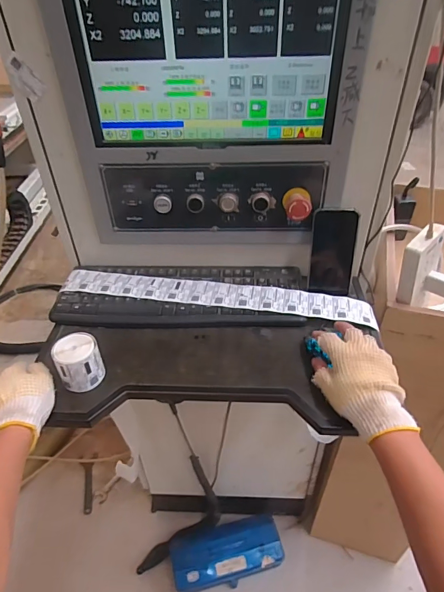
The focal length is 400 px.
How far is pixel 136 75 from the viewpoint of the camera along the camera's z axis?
0.558 meters

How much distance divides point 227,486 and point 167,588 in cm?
36.5

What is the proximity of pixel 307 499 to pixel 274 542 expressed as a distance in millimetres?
206

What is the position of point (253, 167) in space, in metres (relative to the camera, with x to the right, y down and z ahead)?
(0.049, -0.203, 0.632)

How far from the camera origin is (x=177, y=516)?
4.904ft

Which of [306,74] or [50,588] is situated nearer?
[306,74]

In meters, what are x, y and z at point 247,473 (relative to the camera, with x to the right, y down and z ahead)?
(0.085, 0.585, 1.325)

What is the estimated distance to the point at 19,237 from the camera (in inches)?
103.07

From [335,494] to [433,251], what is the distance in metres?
1.011

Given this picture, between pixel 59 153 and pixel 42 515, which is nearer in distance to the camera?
pixel 59 153

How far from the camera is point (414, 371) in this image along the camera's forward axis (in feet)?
2.734

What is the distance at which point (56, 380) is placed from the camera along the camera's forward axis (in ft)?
1.903

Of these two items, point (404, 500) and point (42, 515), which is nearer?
point (404, 500)

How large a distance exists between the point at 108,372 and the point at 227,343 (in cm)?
18.9

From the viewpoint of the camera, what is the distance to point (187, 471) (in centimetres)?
128.1

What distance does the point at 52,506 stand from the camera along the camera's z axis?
5.003ft

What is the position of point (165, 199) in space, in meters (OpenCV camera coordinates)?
(-0.093, -0.159, 0.661)

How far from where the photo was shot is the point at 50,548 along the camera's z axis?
1417 millimetres

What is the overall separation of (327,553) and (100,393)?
119.5 cm

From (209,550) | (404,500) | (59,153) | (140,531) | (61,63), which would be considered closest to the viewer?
(404,500)

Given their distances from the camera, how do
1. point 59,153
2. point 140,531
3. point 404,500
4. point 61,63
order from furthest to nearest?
point 140,531
point 59,153
point 61,63
point 404,500

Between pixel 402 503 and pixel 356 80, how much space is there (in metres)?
0.523

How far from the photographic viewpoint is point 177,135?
61.0 cm
